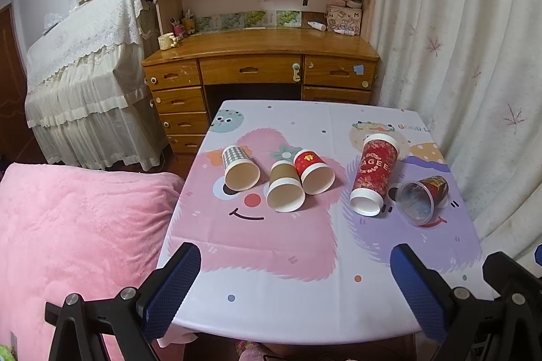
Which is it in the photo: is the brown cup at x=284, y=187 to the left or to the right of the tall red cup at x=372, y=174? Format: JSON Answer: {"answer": "left"}
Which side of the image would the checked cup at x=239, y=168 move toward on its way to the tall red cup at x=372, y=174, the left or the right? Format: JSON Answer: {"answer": "right"}
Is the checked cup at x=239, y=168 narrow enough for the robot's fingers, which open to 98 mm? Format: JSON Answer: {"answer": true}
